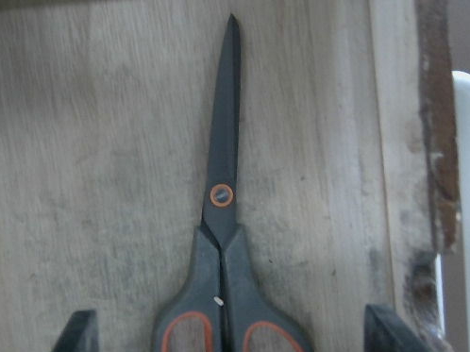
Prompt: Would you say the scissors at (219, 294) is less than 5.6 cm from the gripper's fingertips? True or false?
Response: true

